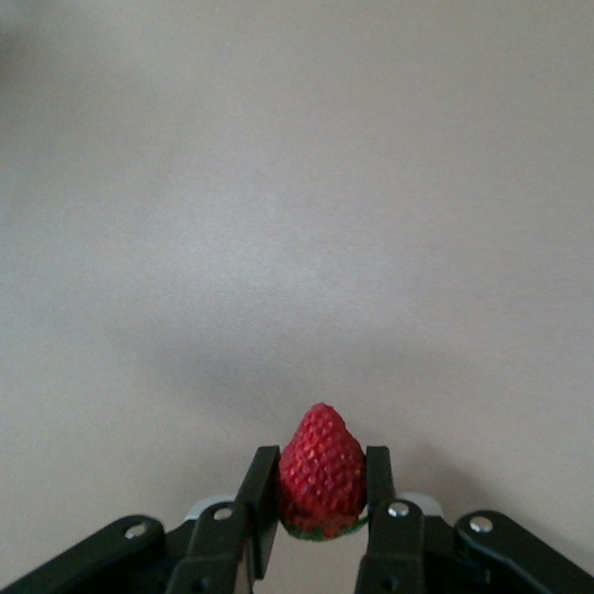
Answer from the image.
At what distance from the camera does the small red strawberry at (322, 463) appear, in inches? Estimated at 5.4 inches.
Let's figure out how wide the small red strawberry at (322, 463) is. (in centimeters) Looks like 2.5 centimeters.
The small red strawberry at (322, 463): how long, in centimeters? It's about 3.9 centimeters long.
